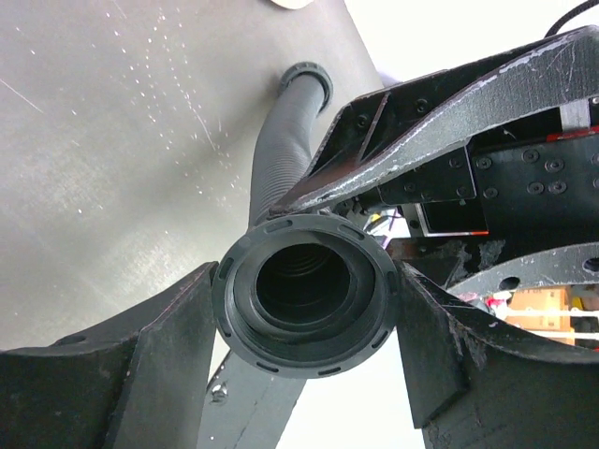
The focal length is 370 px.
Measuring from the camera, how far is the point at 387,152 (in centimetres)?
13.3

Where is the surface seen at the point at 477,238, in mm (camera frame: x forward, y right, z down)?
(178, 85, 7)

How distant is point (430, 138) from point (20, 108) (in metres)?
0.286

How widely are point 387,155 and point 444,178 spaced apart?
5.7 centimetres

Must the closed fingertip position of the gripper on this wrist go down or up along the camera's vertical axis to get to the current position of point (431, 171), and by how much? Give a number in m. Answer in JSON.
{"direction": "up", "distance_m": 0.045}

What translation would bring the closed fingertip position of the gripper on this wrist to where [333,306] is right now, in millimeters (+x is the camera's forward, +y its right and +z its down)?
(2, 11, 14)

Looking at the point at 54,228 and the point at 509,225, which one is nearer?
the point at 509,225

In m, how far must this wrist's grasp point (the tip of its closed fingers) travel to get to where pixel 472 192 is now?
0.088

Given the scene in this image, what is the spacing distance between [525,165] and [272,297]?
121 millimetres

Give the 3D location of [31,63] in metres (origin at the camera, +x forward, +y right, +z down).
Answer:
(0.269, -0.203, -0.121)

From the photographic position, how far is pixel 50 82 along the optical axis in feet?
0.907

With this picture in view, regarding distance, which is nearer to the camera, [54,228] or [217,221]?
[54,228]

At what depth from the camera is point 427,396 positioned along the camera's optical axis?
79mm

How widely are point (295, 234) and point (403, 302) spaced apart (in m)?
0.048

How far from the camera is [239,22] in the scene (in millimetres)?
432

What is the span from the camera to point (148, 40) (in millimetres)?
341

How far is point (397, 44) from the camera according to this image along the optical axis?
68.0 cm

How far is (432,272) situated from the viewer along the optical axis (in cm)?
16.6

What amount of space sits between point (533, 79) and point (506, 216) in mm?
67

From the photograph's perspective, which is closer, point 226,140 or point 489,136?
point 489,136

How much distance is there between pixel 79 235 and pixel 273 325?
0.694 feet

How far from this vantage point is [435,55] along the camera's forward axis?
0.675 metres

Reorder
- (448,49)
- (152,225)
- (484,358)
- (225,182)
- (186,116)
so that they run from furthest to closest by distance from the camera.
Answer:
(448,49), (225,182), (186,116), (152,225), (484,358)

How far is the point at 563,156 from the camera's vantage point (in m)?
0.145

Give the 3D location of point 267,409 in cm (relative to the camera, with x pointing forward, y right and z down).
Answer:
(39.6, -4.0, 20.1)

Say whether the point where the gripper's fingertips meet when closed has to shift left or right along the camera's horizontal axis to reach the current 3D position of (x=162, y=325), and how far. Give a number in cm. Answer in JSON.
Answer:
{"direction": "left", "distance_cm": 3.4}

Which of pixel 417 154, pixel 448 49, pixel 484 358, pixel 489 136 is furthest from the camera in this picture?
pixel 448 49
